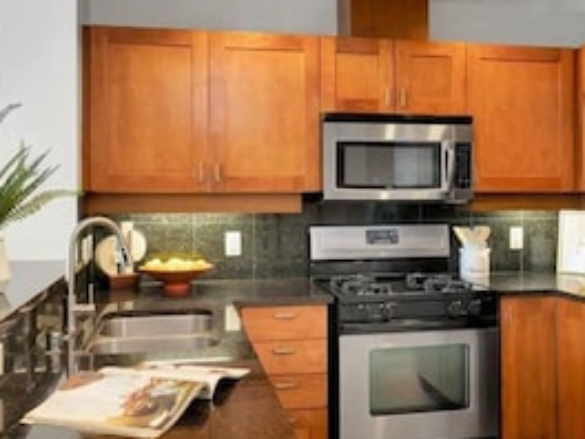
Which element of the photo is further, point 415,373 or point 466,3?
point 466,3

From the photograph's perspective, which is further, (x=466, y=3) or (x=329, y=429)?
(x=466, y=3)

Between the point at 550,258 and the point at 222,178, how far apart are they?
203cm

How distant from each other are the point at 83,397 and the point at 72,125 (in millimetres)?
1757

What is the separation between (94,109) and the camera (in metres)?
3.32

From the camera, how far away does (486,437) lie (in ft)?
10.8

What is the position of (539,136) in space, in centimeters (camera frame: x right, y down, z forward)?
(132, -44, 372)

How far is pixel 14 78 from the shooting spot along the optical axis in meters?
3.02

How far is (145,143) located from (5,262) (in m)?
1.44

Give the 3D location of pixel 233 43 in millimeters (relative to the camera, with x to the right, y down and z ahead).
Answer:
(-281, -854, 3438)

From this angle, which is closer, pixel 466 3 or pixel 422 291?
pixel 422 291

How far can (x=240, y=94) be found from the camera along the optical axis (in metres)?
3.44

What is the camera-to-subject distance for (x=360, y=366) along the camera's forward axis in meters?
3.20

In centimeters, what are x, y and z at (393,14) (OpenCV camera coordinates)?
(52, -105, 360)

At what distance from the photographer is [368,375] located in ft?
10.5

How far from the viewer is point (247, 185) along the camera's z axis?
3.46 meters

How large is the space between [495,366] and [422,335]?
1.34 ft

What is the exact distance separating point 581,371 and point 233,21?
8.03 ft

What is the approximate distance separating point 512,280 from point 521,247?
399 millimetres

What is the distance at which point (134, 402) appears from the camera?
1.53 metres

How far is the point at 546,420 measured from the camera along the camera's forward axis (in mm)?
3384
